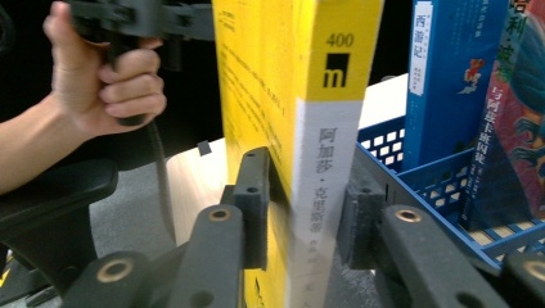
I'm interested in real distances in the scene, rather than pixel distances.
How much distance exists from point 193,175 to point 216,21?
29.7 cm

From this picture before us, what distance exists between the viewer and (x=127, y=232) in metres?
1.359

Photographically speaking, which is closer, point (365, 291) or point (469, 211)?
point (365, 291)

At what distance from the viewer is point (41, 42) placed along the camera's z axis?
1.000m

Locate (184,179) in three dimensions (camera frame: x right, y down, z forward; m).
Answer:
(-0.141, 0.041, 0.449)

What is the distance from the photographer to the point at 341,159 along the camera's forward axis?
73 mm

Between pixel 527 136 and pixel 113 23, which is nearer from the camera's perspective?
pixel 113 23

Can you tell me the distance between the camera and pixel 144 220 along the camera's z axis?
141.2 cm

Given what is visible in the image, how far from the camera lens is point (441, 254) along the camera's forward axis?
0.055m

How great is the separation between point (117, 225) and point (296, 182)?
1594 millimetres

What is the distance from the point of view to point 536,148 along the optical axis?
0.234 meters

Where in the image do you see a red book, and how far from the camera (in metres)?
(513, 109), 0.211 metres

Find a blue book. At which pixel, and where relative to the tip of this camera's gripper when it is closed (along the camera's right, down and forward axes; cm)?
(444, 77), offset (15.4, -7.9, 15.1)

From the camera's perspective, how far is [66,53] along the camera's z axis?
0.695 ft

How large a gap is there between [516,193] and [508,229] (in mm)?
44

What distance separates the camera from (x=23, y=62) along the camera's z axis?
39.73 inches

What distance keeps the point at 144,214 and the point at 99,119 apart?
1323mm

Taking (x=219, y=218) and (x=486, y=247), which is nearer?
(x=219, y=218)

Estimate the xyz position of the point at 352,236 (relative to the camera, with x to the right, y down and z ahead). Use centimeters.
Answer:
(2.2, 2.2, 7.5)
